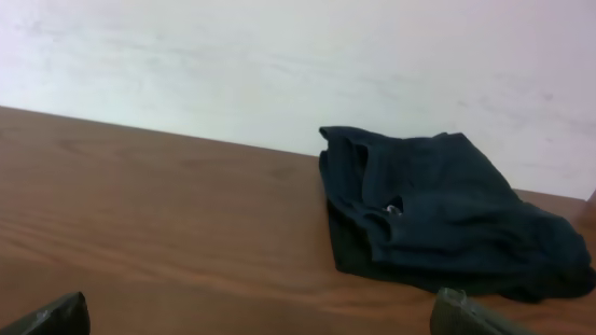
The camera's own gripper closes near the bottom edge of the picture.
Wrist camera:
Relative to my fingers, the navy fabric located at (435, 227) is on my right.
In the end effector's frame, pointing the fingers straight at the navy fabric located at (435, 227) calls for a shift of 17 cm to the right and 10 cm down.
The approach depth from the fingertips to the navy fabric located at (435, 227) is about 23 cm.
